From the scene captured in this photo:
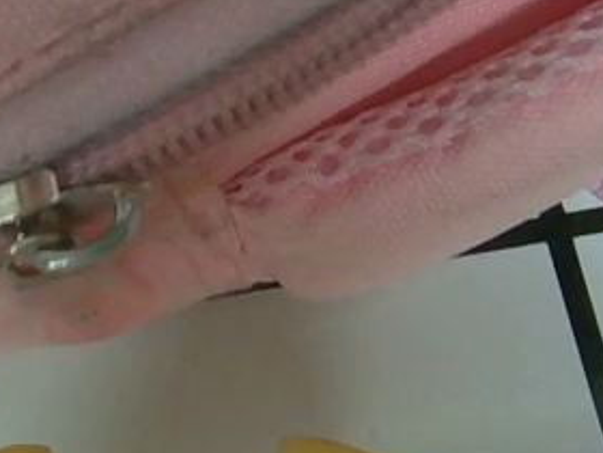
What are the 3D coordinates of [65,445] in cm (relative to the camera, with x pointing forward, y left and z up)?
(12.6, 3.5, -3.3)

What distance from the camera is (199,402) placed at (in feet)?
0.425

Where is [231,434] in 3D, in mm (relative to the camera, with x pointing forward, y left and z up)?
(129, 11, -31)

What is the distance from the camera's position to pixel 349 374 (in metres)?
0.132

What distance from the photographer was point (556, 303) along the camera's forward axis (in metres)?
0.137

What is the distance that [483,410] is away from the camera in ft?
0.435

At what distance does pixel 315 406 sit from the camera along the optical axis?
0.131m

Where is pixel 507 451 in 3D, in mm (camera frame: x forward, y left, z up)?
(131, -29, -32)

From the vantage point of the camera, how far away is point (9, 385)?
5.02 inches

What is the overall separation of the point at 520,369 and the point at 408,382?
16 mm

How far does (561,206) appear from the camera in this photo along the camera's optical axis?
0.462ft

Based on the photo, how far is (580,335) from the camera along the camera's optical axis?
13.6 cm

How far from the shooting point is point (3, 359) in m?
0.128
